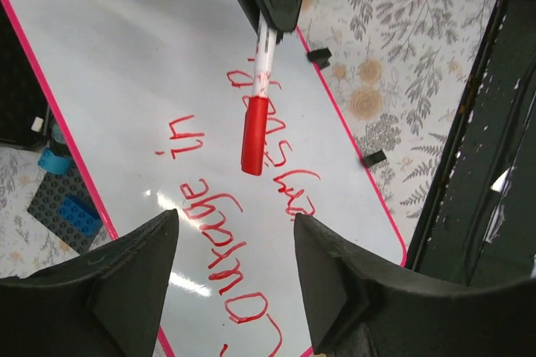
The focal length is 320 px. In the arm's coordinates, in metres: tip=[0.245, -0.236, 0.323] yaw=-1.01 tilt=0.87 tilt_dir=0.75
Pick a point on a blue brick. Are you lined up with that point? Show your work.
Blue brick: at (77, 212)
Going straight down, the gripper lands at: (274, 196)
Gap right in the image ≈ -0.313 m
Gap up in the image ≈ -0.038 m
Image right, in the arm's axes = (cos(yaw), sin(yaw)) = (cos(-1.01), sin(-1.01)) = (0.532, -0.847)
Image up, in the arm's axes = (-sin(yaw), cos(yaw)) = (0.847, 0.532)
Move = gap right × image right + gap up × image up = -0.313 × (0.532, -0.847) + (-0.038) × (0.847, 0.532) = (-0.199, 0.245) m
New position = tip + move = (0.245, -0.236) + (-0.199, 0.245) = (0.046, 0.009) m
Distance to move = √((-0.199)² + 0.245²) = 0.316 m
Lined up (within 0.02 m)? 0.316 ≥ 0.02, so no
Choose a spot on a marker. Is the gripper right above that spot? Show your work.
Marker: at (252, 154)
Going straight down, the gripper lands at: (274, 196)
Gap right in the image ≈ 0.006 m (measured parallel to the ground, though from here the point appears left of the landing spot)
Gap up in the image ≈ 0.032 m
Image right, in the arm's axes = (cos(yaw), sin(yaw)) = (cos(-1.01), sin(-1.01)) = (0.532, -0.847)
Image up, in the arm's axes = (-sin(yaw), cos(yaw)) = (0.847, 0.532)
Move = gap right × image right + gap up × image up = 0.006 × (0.532, -0.847) + 0.032 × (0.847, 0.532) = (0.030, 0.012) m
New position = tip + move = (0.245, -0.236) + (0.030, 0.012) = (0.275, -0.224) m
Distance to move = √(0.030² + 0.012²) = 0.032 m
Lined up (within 0.02 m)? 0.032 ≥ 0.02, so no
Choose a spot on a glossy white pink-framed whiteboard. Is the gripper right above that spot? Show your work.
Glossy white pink-framed whiteboard: at (142, 66)
Going straight down, the gripper lands at: (274, 196)
Gap right in the image ≈ -0.118 m
Gap up in the image ≈ 0.122 m
Image right, in the arm's axes = (cos(yaw), sin(yaw)) = (cos(-1.01), sin(-1.01)) = (0.532, -0.847)
Image up, in the arm's axes = (-sin(yaw), cos(yaw)) = (0.847, 0.532)
Move = gap right × image right + gap up × image up = -0.118 × (0.532, -0.847) + 0.122 × (0.847, 0.532) = (0.041, 0.165) m
New position = tip + move = (0.245, -0.236) + (0.041, 0.165) = (0.286, -0.071) m
Distance to move = √(0.041² + 0.165²) = 0.170 m
Lined up (within 0.02 m)? 0.170 ≥ 0.02, so no
